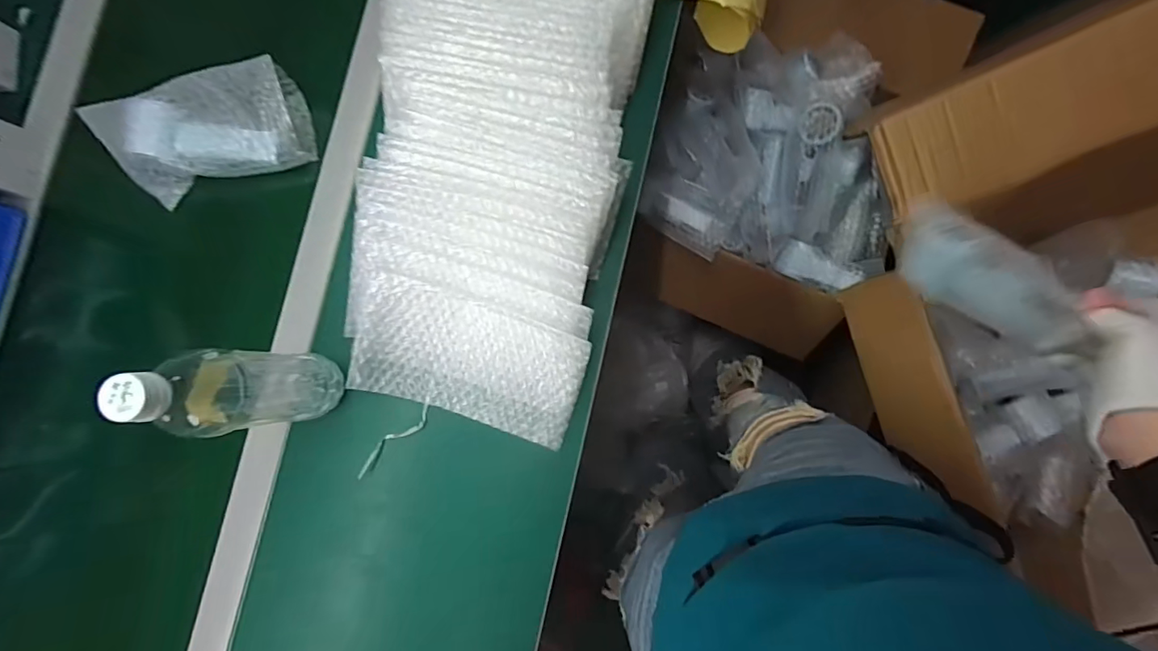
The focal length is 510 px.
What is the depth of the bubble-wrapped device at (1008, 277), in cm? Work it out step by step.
Edges: (901, 233), (1095, 337)
Actual size ≈ 21.1 cm
Apparent size = √((1095 - 901)² + (337 - 233)²) = 220 px
Depth = focal length × actual size / apparent size = 510 × 21.1 / 220 = 48.9 cm
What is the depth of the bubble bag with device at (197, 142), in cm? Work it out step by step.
Edges: (114, 160), (306, 101)
Actual size ≈ 20.8 cm
Apparent size = √((306 - 114)² + (160 - 101)²) = 201 px
Depth = focal length × actual size / apparent size = 510 × 20.8 / 201 = 52.8 cm
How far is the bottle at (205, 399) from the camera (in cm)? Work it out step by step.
Edges: (96, 393), (344, 393)
Actual size ≈ 20.1 cm
Apparent size = 344 - 96 = 248 px
Depth = focal length × actual size / apparent size = 510 × 20.1 / 248 = 41.3 cm
